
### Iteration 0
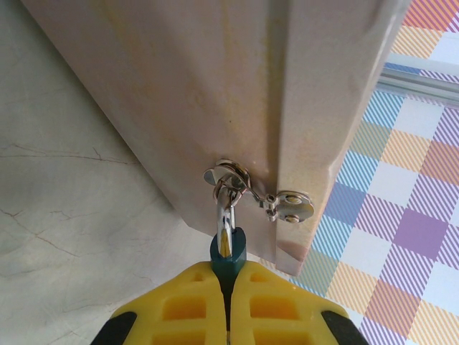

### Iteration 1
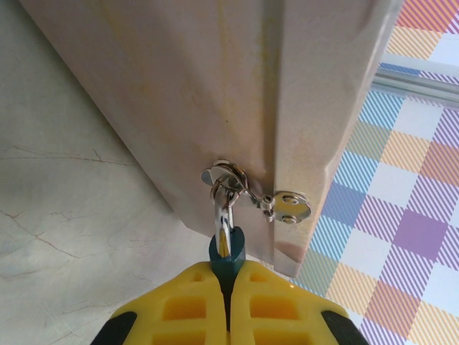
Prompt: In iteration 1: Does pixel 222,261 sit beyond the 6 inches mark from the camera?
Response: no

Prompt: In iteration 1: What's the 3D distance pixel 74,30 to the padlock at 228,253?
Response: 3.0 inches

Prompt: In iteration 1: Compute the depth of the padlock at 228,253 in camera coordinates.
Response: 3.4 inches

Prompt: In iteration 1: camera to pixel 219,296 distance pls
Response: 2.7 inches

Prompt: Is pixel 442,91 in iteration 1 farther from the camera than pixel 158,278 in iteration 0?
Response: yes

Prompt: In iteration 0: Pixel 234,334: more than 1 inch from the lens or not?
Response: yes

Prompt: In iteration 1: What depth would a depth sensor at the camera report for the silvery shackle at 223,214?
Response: 3.5 inches

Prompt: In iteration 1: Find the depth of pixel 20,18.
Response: 3.2 inches

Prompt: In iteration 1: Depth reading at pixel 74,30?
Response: 3.0 inches

